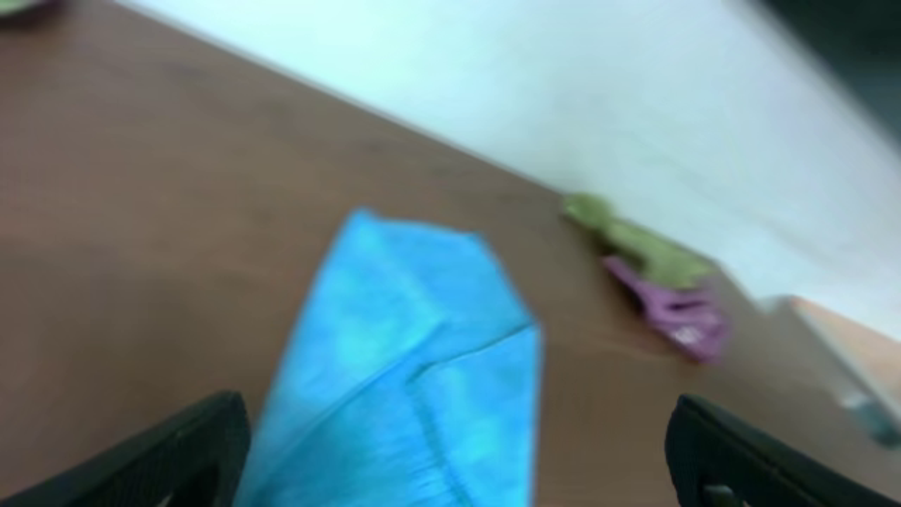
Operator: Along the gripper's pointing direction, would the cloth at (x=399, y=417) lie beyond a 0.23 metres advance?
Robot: No.
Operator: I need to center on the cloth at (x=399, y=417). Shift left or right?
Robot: The answer is left.
